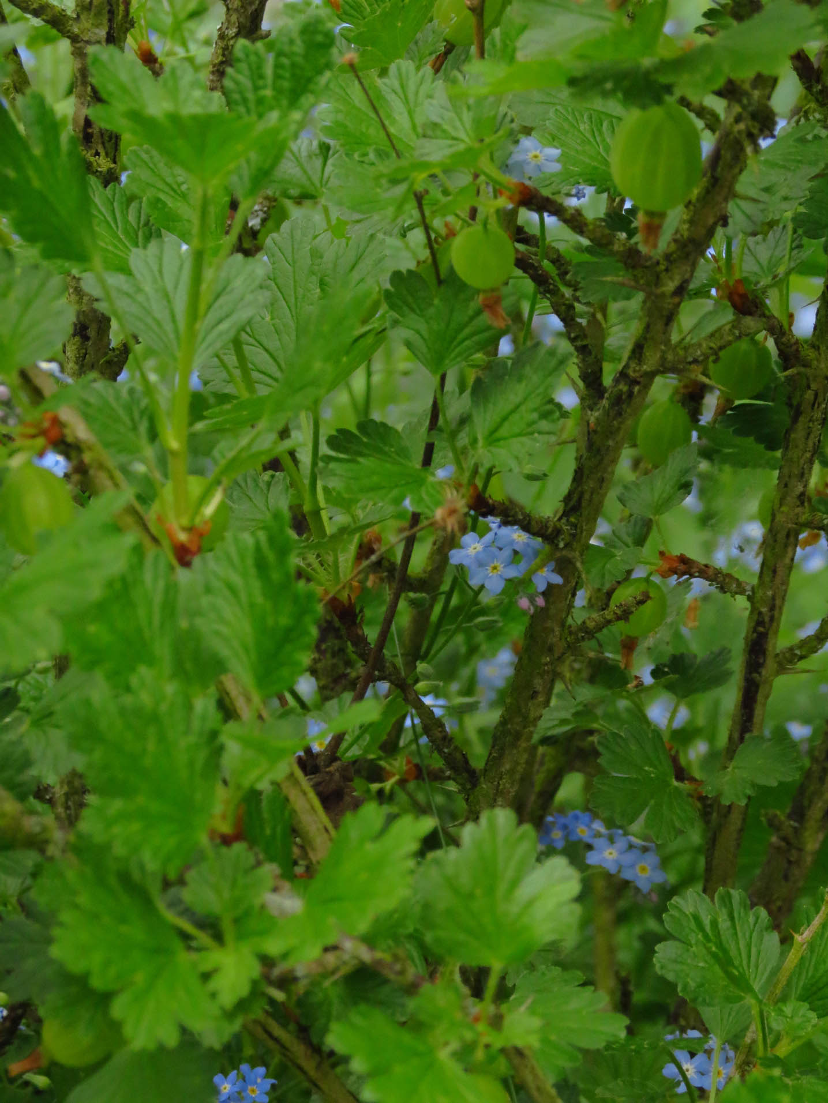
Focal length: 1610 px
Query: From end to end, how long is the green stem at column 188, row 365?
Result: 4.5 cm.
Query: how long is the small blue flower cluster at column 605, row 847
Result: 3.0 cm.
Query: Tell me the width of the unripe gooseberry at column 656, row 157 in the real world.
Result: 1.3 cm.
